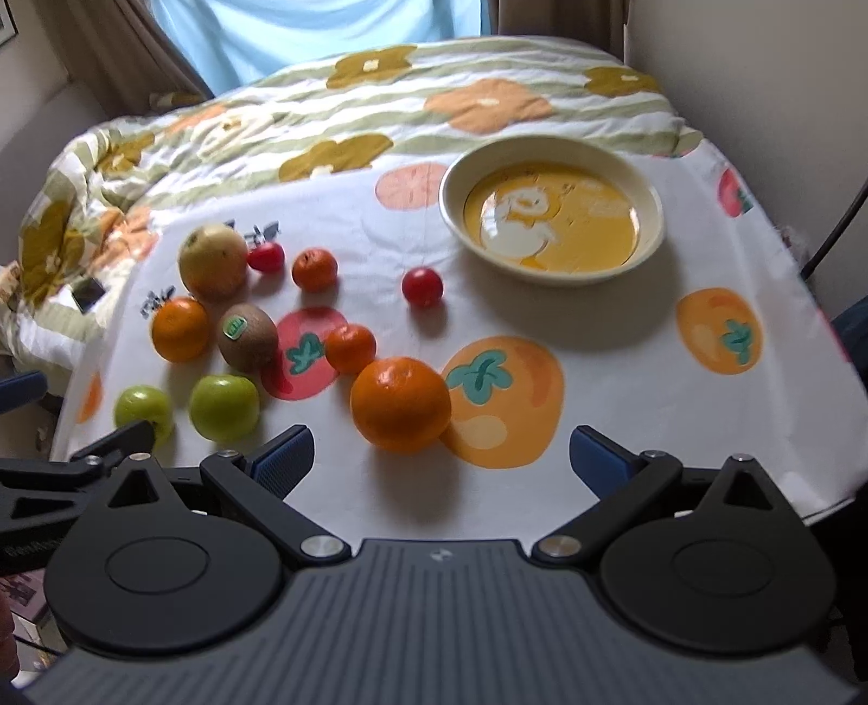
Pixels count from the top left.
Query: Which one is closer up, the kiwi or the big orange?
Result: The big orange
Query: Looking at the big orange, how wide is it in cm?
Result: Roughly 6.0 centimetres
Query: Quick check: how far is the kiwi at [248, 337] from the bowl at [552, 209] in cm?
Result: Roughly 28.4 centimetres
